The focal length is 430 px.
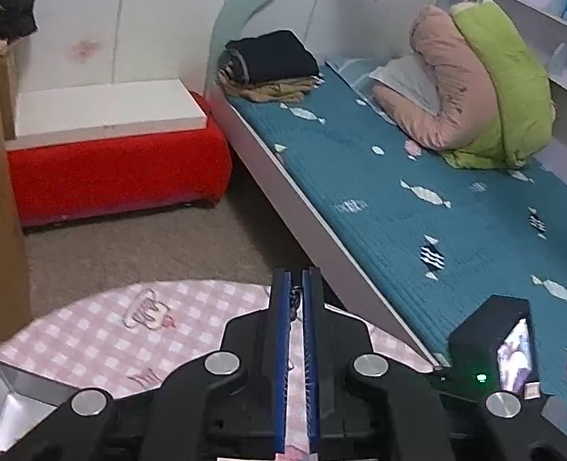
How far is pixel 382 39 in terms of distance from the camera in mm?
1848

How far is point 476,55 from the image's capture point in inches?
51.69

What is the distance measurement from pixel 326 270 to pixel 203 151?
595mm

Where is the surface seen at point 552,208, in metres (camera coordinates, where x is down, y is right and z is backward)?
(-0.052, 0.991, -1.361)

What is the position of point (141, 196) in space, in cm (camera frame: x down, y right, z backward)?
(-10.7, -48.2, -139.3)

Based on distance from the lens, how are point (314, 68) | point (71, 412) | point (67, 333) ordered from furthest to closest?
point (314, 68) > point (67, 333) > point (71, 412)

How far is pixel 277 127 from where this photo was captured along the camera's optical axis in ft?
4.41

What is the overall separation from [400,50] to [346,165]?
1046 millimetres

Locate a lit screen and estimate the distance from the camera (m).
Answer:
(510, 346), 0.226 m

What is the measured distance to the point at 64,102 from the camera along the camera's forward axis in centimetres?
125.7

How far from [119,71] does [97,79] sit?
8.8cm

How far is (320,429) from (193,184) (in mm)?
1449

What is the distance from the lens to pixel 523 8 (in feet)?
4.80

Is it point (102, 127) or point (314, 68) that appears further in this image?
point (314, 68)

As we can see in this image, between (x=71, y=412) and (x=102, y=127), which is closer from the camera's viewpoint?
(x=71, y=412)

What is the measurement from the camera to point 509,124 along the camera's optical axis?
1.31 metres

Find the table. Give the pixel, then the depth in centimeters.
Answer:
(117, 320), 41.7 centimeters

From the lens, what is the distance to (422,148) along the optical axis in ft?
4.81

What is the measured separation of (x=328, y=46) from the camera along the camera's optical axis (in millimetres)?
1748
